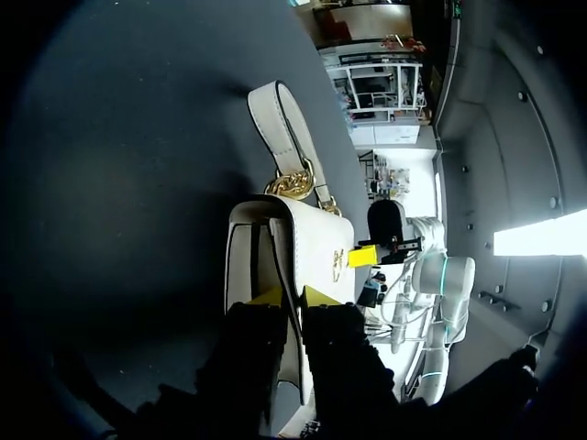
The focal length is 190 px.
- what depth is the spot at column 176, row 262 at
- The depth is 0.080 m.
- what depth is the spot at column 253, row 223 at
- The depth is 0.113 m.
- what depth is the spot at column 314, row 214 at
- The depth is 0.135 m.
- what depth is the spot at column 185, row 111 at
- The depth is 0.079 m.
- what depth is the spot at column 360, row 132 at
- The depth is 4.141 m.
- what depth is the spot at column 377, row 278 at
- The depth is 4.835 m.
